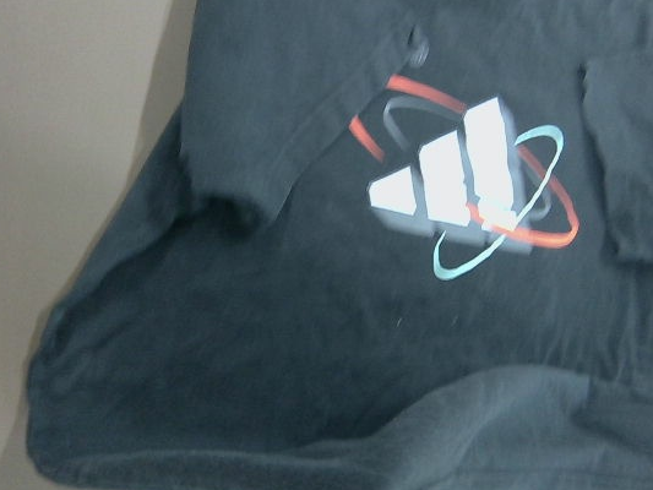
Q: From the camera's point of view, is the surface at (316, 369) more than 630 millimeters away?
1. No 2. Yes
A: 1
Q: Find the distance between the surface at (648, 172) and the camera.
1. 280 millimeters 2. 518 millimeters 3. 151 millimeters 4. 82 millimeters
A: 2
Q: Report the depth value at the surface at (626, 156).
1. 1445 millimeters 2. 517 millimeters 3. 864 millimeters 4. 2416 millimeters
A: 2
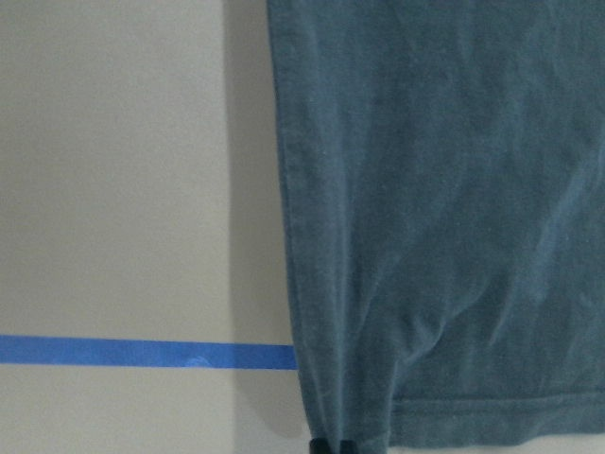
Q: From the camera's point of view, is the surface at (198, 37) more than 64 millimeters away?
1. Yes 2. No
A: 1
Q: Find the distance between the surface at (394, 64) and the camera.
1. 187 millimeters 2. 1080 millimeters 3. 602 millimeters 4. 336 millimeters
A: 1
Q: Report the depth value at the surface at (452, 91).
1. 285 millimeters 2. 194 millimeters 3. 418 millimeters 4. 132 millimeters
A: 2
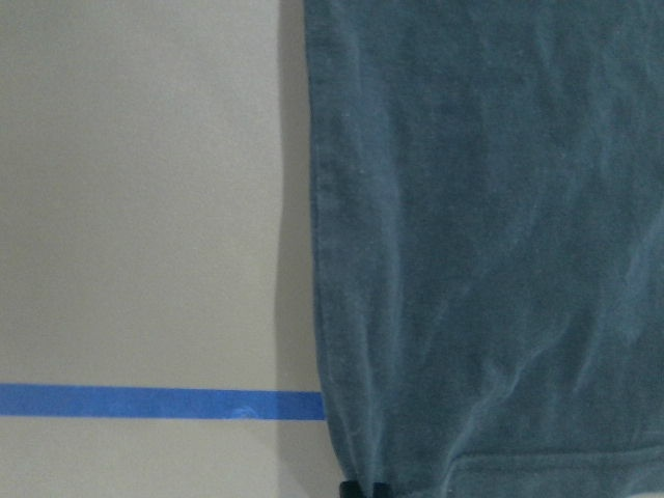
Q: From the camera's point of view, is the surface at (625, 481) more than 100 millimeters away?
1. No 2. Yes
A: 2
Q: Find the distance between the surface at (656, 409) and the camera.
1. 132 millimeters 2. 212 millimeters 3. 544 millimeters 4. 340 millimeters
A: 2
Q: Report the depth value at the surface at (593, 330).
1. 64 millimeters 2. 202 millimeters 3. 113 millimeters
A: 2
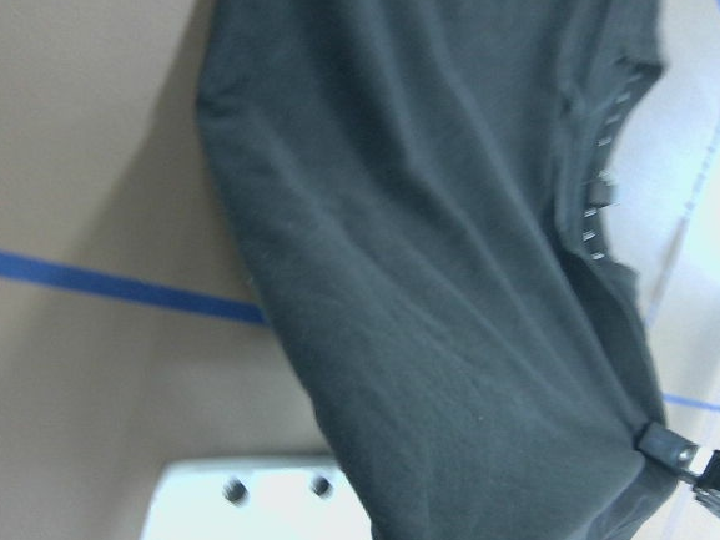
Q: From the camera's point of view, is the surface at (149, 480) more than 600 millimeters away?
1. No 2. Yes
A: 1
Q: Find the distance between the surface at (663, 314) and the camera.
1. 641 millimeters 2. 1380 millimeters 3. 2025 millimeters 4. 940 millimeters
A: 1
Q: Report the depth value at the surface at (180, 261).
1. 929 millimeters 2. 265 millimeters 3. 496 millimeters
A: 2
